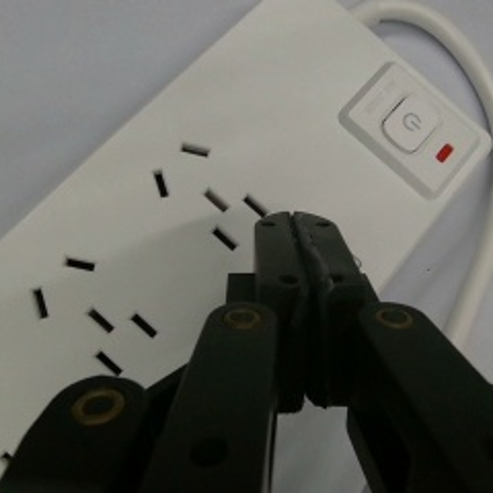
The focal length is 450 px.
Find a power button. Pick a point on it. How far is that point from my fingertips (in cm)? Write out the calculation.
Where the fingertips would meet: pixel (299, 276), depth ≈ 11.4 cm
Power button: pixel (409, 124), depth ≈ 13.4 cm
Ahead = object depth − fingertip depth = 13.4 − 11.4 = 2.0 cm
Right of the fingertips ≈ 3.5 cm
Down from the fingertips ≈ -4.5 cm
Straight-line distance = √(ahead² + right² + down²) = √(2.0² + 3.5² + (-4.5)²) = 6.0 cm
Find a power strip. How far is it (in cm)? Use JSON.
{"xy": [298, 124], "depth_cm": 13.3}
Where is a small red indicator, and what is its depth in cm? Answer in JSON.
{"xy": [446, 148], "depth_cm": 13.5}
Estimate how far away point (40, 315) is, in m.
0.113
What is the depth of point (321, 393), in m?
0.081
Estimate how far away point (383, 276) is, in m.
0.127
